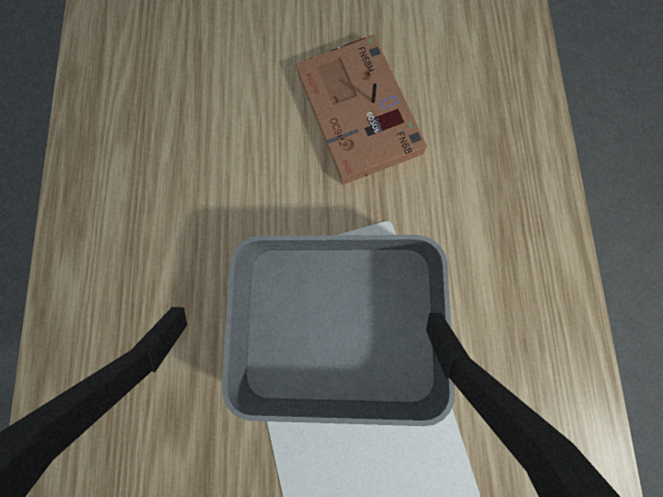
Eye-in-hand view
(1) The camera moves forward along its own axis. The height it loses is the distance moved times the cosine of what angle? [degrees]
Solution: 11
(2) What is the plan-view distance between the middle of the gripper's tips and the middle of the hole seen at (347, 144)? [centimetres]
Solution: 22.1
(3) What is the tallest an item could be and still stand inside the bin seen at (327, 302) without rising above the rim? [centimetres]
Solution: 6.6
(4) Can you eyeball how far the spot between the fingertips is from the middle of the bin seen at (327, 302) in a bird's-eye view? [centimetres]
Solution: 1.3
